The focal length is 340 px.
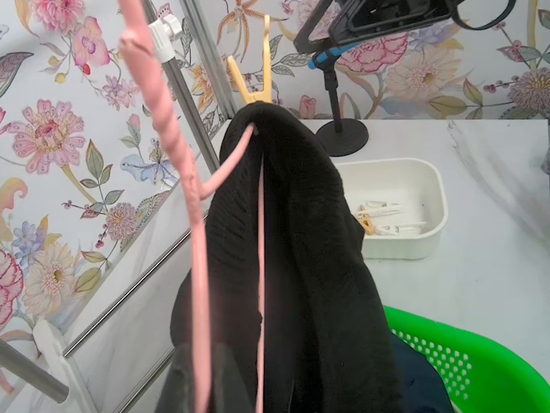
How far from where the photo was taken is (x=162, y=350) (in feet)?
1.88

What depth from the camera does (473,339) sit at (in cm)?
40.5

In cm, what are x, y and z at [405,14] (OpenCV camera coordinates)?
(9.3, -13.3, 26.8)

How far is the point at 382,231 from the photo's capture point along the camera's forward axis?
626 mm

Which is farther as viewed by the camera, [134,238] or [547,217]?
[134,238]

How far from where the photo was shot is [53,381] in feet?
1.53

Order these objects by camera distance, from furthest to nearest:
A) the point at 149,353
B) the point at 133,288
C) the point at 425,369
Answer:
the point at 133,288
the point at 149,353
the point at 425,369

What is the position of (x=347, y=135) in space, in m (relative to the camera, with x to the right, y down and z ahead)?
(0.151, -0.151, 0.802)

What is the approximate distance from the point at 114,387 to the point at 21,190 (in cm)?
36.8

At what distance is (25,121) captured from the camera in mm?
554

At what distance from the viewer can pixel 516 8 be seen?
65.3cm

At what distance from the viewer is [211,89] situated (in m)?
0.99

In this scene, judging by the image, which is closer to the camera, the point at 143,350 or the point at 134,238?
the point at 143,350

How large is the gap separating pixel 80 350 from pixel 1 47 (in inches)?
20.84

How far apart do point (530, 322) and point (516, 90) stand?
17.42 inches

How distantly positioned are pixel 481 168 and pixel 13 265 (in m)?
0.86

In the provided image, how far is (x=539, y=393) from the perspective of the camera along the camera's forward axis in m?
0.37
